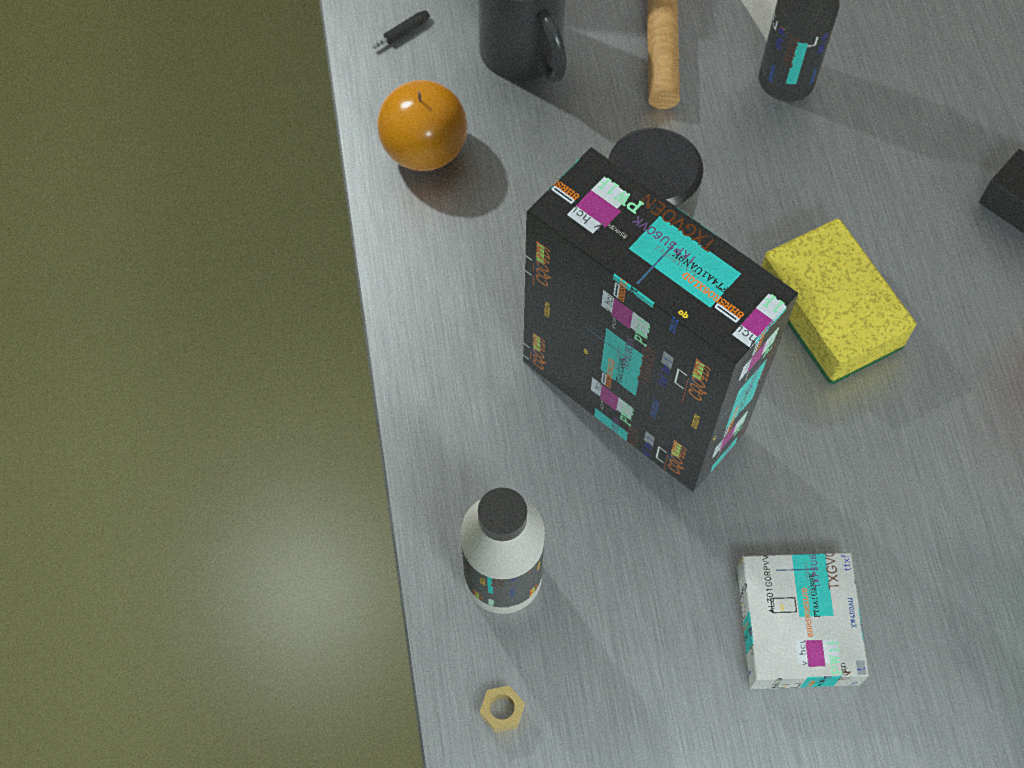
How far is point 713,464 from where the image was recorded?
100.1cm

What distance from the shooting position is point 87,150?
2229 millimetres

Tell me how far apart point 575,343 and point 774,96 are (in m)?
0.326

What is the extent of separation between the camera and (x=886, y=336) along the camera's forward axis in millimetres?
1017

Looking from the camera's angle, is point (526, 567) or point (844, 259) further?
point (844, 259)

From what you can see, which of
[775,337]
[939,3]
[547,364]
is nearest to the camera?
[775,337]

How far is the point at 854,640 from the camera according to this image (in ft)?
3.072

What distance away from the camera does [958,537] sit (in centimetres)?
99.5

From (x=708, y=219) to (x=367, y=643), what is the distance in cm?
98.7

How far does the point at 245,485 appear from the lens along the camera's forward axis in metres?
1.994

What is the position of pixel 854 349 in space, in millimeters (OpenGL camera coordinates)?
(242, 24, -1013)

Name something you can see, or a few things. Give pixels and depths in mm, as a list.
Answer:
- nut (496, 696): 936 mm
- box (648, 317): 854 mm

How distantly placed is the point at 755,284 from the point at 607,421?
213mm

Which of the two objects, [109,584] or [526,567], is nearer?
[526,567]

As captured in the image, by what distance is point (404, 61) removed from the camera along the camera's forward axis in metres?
1.166

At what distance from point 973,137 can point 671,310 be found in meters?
0.435

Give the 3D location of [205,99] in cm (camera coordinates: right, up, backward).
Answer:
(-48.6, 45.1, -227.1)

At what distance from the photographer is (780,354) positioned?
105.5 centimetres
